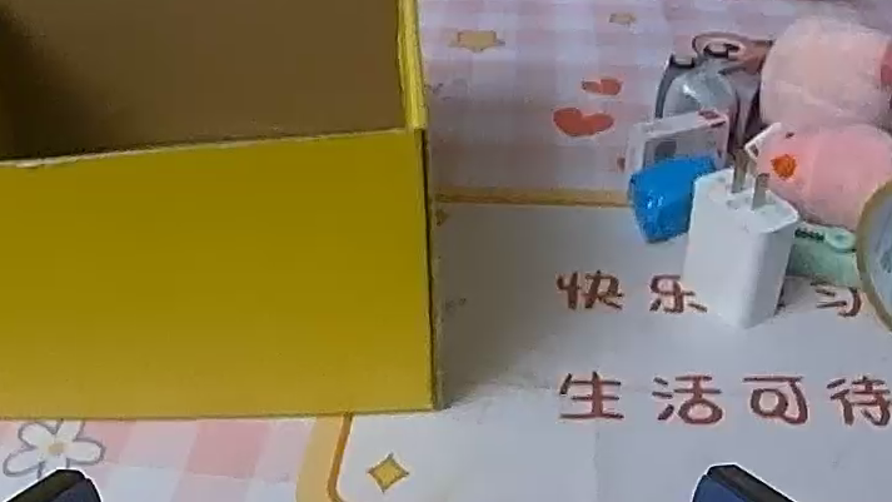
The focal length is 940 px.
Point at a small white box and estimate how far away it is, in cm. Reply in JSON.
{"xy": [673, 143], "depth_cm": 44.3}
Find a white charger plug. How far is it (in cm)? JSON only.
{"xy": [742, 247], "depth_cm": 35.0}
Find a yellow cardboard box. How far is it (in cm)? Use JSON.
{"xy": [135, 266], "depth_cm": 29.6}
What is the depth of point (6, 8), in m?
0.455
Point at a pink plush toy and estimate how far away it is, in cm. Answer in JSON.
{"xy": [836, 78], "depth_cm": 42.4}
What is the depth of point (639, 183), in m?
0.422
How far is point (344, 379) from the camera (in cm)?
33.0
